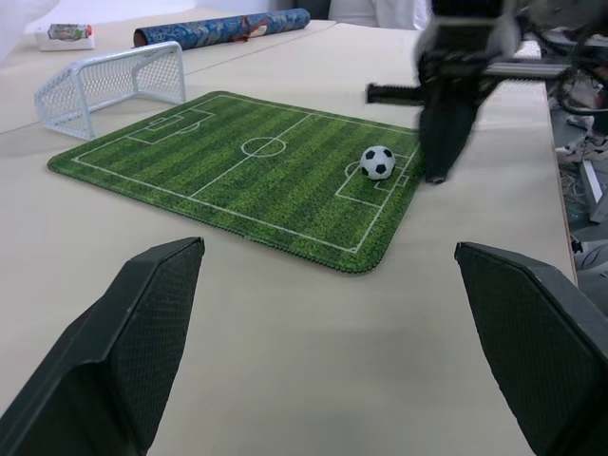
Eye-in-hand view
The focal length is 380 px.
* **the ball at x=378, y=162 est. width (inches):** 1
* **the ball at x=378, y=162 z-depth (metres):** 0.25
